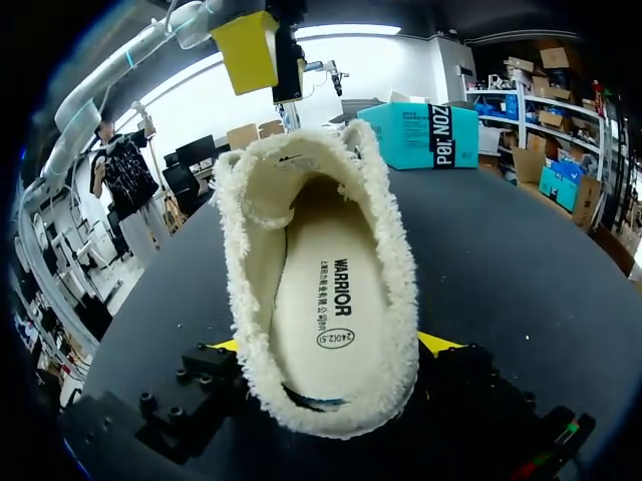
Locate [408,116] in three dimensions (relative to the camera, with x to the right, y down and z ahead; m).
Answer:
(0.143, -0.268, 0.325)

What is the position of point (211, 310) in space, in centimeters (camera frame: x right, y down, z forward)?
(-10.2, 4.5, 14.9)

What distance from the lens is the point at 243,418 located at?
0.238ft

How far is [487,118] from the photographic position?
6.460 feet

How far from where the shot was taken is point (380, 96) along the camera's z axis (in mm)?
2543

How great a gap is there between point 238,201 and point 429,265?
0.143 meters

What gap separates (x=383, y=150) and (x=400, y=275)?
45.6cm

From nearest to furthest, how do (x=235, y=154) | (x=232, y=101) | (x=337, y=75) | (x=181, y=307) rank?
1. (x=235, y=154)
2. (x=181, y=307)
3. (x=337, y=75)
4. (x=232, y=101)

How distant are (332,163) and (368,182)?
0.84 inches

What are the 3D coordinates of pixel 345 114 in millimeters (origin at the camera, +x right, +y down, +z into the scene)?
(158, -2026, 2544)

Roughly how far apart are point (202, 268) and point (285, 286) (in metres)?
0.149

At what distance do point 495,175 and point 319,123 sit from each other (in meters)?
2.967

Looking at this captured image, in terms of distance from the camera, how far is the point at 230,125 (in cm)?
242.7

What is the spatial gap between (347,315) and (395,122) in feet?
1.266

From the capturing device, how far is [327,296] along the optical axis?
110mm

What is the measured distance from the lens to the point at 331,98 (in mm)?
2457

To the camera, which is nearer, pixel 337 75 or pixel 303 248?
pixel 303 248

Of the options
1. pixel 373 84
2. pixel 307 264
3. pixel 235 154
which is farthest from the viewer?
pixel 373 84

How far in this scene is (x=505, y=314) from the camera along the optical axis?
104mm

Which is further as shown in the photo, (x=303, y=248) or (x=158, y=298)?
(x=158, y=298)

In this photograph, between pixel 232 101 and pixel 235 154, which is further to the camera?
pixel 232 101

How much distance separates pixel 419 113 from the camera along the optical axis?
32.0cm

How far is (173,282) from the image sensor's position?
7.49 inches
